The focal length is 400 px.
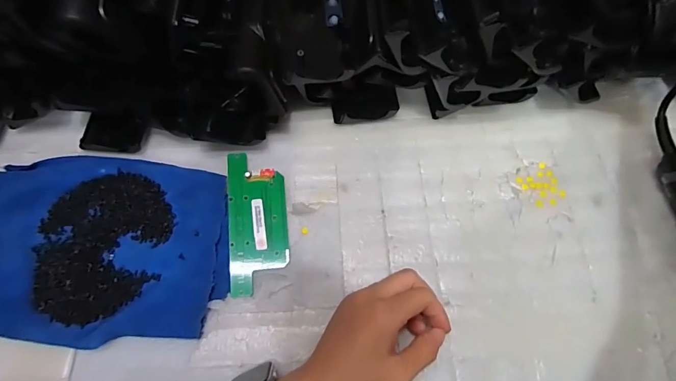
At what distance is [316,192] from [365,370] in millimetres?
177

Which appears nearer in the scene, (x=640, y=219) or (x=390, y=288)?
(x=390, y=288)

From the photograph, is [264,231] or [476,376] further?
[264,231]

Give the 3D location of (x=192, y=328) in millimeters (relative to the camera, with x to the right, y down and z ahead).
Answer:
(-122, 115, 340)

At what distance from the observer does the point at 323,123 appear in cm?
43.2

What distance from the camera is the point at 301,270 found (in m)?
0.37

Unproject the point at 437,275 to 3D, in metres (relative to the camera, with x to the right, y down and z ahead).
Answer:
(0.091, 0.077, 0.369)

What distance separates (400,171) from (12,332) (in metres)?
0.37

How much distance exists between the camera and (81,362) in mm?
335

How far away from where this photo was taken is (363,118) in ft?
1.41

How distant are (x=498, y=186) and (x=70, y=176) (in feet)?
1.38

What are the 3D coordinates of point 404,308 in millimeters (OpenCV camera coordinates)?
(49, 87, 298)

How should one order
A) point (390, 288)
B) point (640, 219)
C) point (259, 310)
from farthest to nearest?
point (640, 219), point (259, 310), point (390, 288)

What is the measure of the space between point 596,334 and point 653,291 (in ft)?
0.22

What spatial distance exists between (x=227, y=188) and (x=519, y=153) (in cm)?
29.9

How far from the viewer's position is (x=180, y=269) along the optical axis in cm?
36.3

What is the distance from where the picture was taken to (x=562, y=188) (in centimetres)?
40.2

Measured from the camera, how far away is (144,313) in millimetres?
349

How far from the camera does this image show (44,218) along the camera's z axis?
0.38m

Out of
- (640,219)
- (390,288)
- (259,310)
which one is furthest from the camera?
(640,219)

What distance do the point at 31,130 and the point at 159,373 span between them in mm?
290

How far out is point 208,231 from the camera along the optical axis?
37.6 centimetres
